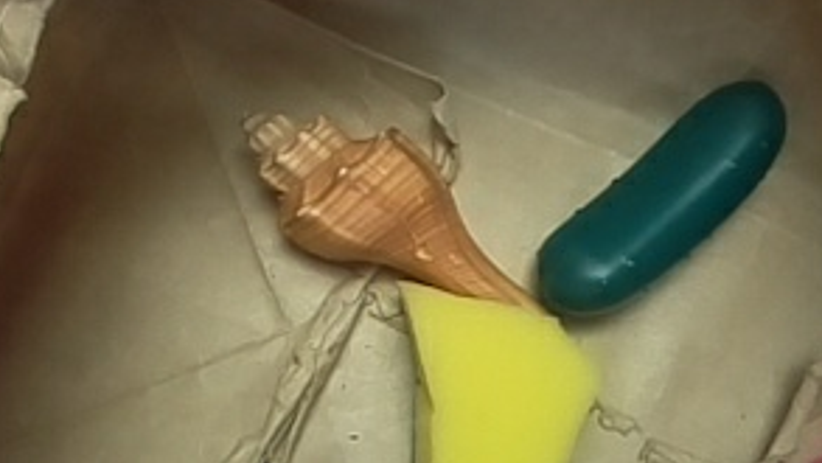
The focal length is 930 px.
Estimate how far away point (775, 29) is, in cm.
20.8
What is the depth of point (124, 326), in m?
0.223
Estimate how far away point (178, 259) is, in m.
0.225
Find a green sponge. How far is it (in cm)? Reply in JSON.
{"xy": [500, 436], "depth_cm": 19.2}
